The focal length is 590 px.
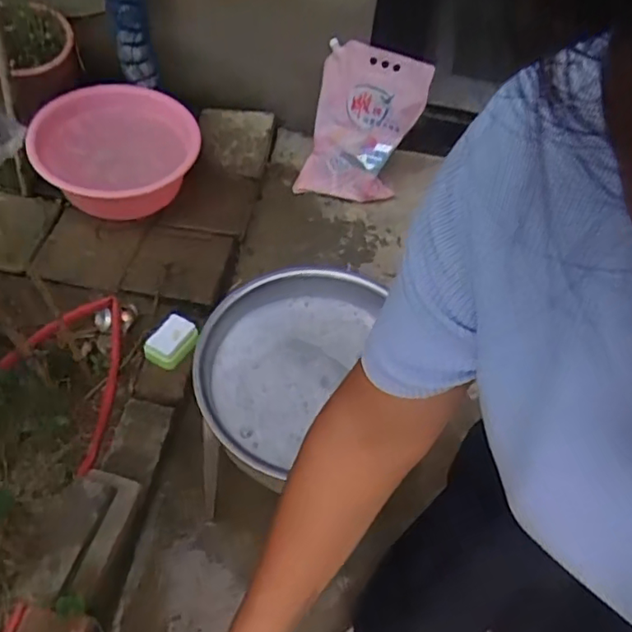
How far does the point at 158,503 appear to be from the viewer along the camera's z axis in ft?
4.016

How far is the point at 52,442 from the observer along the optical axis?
1.196 metres

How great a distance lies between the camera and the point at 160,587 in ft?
3.810

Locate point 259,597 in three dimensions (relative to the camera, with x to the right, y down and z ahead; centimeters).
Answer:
(-4.4, 22.2, 46.5)

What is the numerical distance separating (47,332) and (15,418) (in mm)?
292

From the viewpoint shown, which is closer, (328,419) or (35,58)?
(328,419)

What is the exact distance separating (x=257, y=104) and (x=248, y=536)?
129.9cm

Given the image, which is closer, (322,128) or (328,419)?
(328,419)

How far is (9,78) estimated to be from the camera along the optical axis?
4.994ft

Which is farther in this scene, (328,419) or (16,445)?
(16,445)

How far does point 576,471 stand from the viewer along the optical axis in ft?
1.091

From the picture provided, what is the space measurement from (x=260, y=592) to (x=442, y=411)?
205mm

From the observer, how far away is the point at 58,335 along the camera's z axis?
4.584 feet

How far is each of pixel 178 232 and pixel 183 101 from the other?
0.413 meters

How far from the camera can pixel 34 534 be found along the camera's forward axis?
1.137m

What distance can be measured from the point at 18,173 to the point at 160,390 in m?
0.825

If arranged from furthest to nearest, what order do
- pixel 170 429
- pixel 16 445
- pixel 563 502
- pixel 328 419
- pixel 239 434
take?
pixel 170 429
pixel 16 445
pixel 239 434
pixel 328 419
pixel 563 502

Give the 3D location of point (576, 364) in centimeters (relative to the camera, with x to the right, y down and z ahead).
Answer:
(13.3, 2.5, 30.1)

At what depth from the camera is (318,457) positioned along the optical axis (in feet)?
1.492

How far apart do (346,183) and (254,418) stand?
1.107 meters

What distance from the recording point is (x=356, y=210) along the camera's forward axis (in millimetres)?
1809

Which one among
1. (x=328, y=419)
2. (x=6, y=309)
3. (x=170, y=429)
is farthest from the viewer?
(x=6, y=309)

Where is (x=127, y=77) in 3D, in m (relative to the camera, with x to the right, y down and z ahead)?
(-0.562, -0.708, 1.755)
